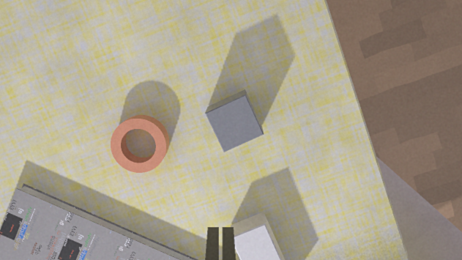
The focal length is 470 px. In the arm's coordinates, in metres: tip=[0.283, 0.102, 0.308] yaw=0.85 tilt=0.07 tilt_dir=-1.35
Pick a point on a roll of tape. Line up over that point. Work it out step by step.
Roll of tape: pixel (131, 159)
Spot straight below the gripper: (232, 116)
Gap right in the picture ≈ -0.093 m
Gap up in the picture ≈ -0.046 m
Picture right, in the arm's axes = (cos(yaw), sin(yaw)) = (cos(0.85), sin(0.85)) = (0.660, 0.751)
Picture up, in the arm's axes = (-sin(yaw), cos(yaw)) = (-0.751, 0.660)
Move = gap right × picture right + gap up × picture up = -0.093 × (0.660, 0.751) + (-0.046) × (-0.751, 0.660) = (-0.027, -0.100) m
New position = tip + move = (0.283, 0.102) + (-0.027, -0.100) = (0.256, 0.002) m
Length of the move = √((-0.027)² + (-0.100)²) = 0.104 m
Lined up before moving (within 0.02 m)? 0.104 ≥ 0.02, so no
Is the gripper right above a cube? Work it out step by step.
Cube: pixel (234, 121)
Spot straight below the gripper: (232, 116)
Gap right in the picture ≈ 0.003 m
Gap up in the picture ≈ -0.004 m
Picture right, in the arm's axes = (cos(yaw), sin(yaw)) = (cos(0.85), sin(0.85)) = (0.660, 0.751)
Picture up, in the arm's axes = (-sin(yaw), cos(yaw)) = (-0.751, 0.660)
Move = gap right × picture right + gap up × picture up = 0.003 × (0.660, 0.751) + (-0.004) × (-0.751, 0.660) = (0.005, 0.000) m
New position = tip + move = (0.283, 0.102) + (0.005, 0.000) = (0.288, 0.102) m
Length of the move = √(0.005² + 0.000²) = 0.005 m
Lined up (within 0.02 m)? 0.005 < 0.02, so yes
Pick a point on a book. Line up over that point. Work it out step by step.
Book: pixel (72, 239)
Spot straight below the gripper: (232, 116)
Gap right in the picture ≈ -0.152 m
Gap up in the picture ≈ -0.126 m
Picture right, in the arm's axes = (cos(yaw), sin(yaw)) = (cos(0.85), sin(0.85)) = (0.660, 0.751)
Picture up, in the arm's axes = (-sin(yaw), cos(yaw)) = (-0.751, 0.660)
Move = gap right × picture right + gap up × picture up = -0.152 × (0.660, 0.751) + (-0.126) × (-0.751, 0.660) = (-0.006, -0.197) m
New position = tip + move = (0.283, 0.102) + (-0.006, -0.197) = (0.277, -0.095) m
Length of the move = √((-0.006)² + (-0.197)²) = 0.197 m
Lined up before moving (within 0.02 m)? 0.197 ≥ 0.02, so no
